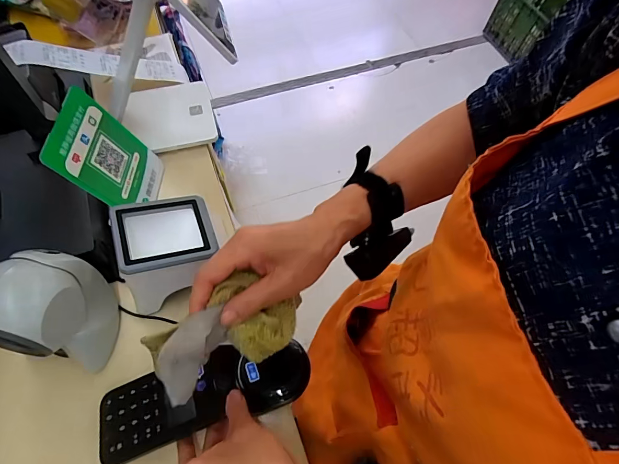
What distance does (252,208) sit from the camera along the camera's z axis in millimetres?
1481

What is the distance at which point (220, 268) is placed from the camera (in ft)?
0.910

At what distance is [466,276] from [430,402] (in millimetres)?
93

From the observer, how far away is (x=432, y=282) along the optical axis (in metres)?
0.256

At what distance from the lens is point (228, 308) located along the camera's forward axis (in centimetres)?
28.8

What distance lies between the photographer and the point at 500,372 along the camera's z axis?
0.621 ft

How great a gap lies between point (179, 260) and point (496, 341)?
29.0cm

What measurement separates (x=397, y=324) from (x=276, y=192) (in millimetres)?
1377

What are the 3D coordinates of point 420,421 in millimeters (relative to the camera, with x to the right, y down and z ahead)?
(76, 131, 258)

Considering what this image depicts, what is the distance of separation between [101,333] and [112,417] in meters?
0.086

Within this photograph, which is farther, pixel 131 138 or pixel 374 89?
pixel 374 89

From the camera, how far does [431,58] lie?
1.938m

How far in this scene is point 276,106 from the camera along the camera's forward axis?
5.906 ft

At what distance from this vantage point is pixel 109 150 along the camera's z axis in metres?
0.436

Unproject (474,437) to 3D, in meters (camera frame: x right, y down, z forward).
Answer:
(0.087, 0.110, 0.203)

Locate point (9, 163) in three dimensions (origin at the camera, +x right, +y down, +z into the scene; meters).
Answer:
(-0.402, -0.091, 0.451)

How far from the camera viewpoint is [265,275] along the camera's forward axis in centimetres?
29.6

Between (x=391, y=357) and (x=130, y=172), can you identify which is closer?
(x=391, y=357)

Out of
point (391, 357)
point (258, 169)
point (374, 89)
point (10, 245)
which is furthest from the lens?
point (374, 89)

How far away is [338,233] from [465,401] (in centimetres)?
14.9

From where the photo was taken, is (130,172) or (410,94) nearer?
(130,172)

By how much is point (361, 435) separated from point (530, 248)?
30.2 centimetres

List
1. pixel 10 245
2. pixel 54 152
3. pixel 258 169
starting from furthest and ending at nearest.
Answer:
pixel 258 169
pixel 10 245
pixel 54 152
